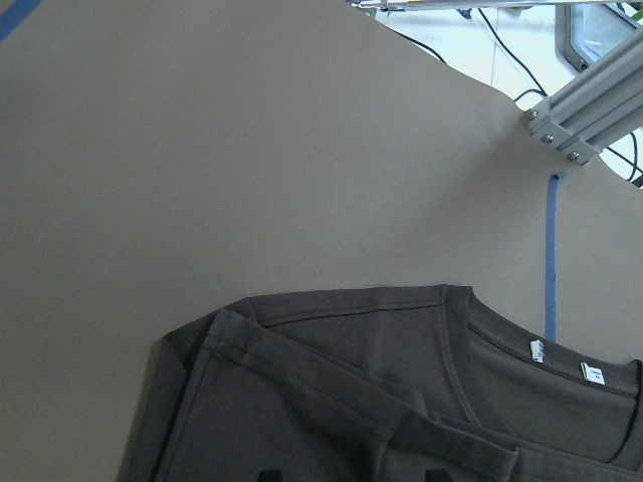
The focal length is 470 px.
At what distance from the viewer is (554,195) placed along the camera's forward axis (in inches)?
16.15

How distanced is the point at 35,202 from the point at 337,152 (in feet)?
0.603

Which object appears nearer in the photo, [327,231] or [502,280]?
[327,231]

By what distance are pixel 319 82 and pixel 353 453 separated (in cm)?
25.0

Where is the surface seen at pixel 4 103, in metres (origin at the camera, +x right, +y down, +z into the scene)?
(-0.165, -0.073, 0.241)

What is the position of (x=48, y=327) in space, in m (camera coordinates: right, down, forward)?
(-0.123, 0.038, 0.211)

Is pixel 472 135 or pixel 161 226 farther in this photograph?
pixel 472 135

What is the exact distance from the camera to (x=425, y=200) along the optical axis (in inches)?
13.46

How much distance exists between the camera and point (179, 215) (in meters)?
0.258

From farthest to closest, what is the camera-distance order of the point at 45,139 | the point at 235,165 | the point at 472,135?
the point at 472,135 → the point at 235,165 → the point at 45,139

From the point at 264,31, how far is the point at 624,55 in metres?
0.271

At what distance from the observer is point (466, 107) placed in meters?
0.406

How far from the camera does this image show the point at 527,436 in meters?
0.299

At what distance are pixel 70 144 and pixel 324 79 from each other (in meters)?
0.181

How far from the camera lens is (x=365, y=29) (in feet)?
1.283

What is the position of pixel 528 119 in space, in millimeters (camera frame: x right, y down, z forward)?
(191, -114, 430)

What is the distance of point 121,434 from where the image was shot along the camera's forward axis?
0.207m

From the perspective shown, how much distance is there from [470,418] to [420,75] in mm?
274

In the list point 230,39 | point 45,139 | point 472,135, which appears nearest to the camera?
point 45,139

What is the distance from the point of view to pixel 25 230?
0.729 ft

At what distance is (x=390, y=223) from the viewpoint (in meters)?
0.319

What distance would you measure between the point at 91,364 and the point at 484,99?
1.229ft
